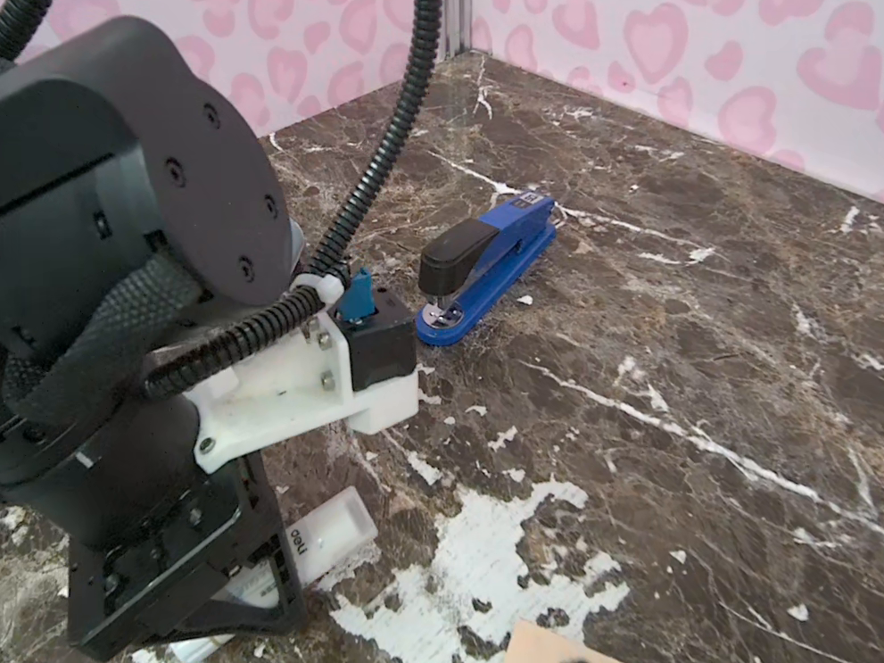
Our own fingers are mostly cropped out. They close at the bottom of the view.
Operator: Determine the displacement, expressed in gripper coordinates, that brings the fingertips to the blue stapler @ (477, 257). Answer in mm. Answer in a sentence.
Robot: The gripper should go 45 mm to the right, 62 mm down and 306 mm forward.
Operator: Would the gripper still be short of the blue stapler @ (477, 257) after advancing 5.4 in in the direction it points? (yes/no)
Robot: Yes.
